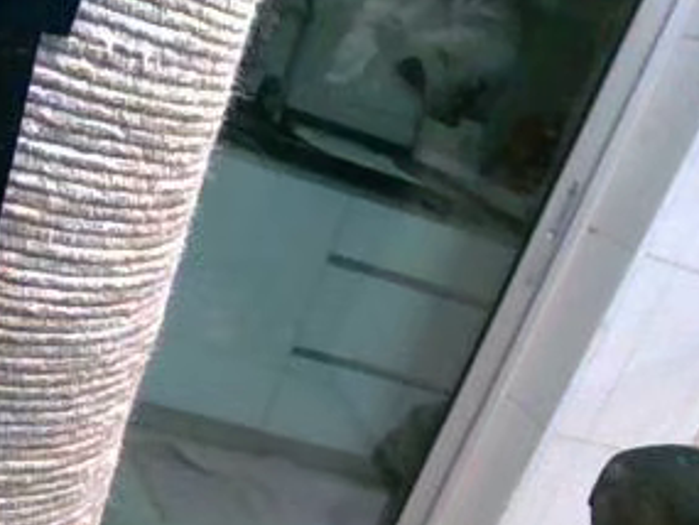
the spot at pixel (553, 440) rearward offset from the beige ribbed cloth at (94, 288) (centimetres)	113.0
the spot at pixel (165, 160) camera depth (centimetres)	10.2
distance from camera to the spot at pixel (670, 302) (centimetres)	120.8
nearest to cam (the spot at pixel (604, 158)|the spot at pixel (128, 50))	spot at pixel (128, 50)
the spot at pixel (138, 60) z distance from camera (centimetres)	9.5
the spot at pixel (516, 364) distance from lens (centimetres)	128.4
